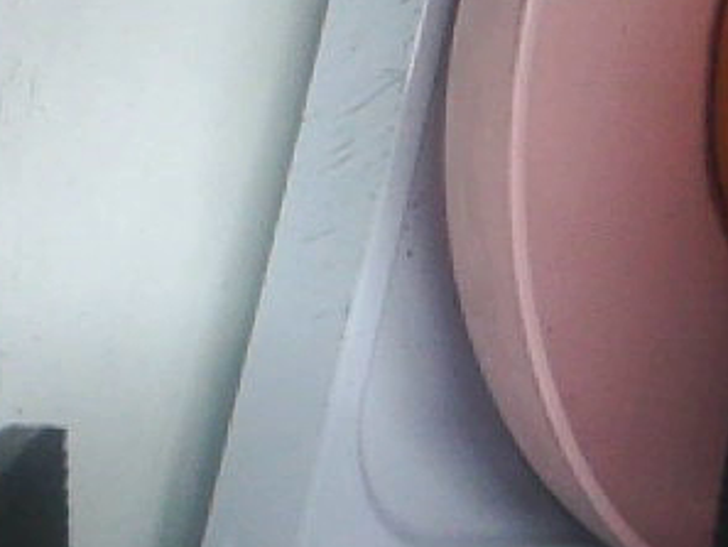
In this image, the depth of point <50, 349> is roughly 23.9 cm.
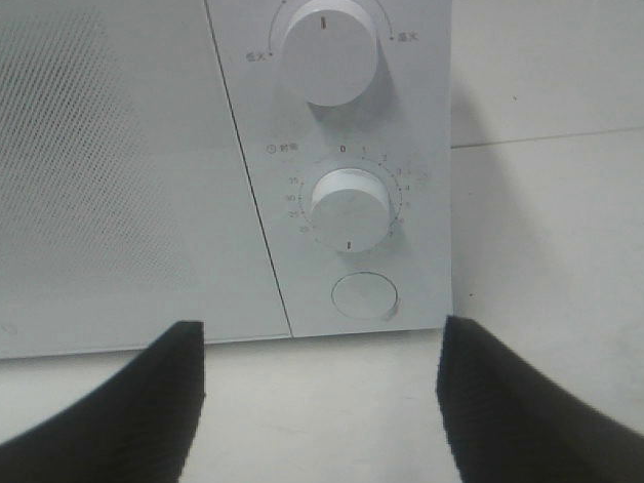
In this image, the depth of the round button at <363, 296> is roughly 28.3 cm.
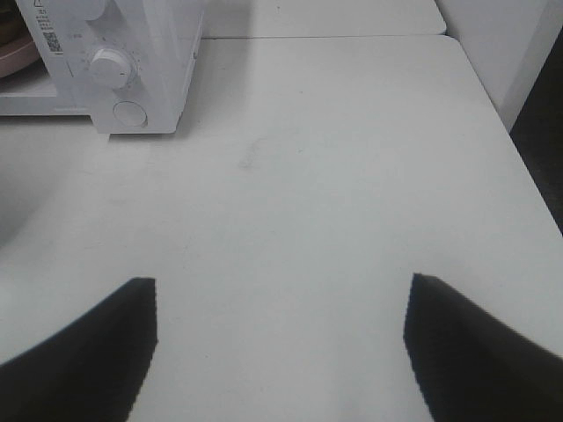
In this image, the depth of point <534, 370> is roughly 7.4 cm.
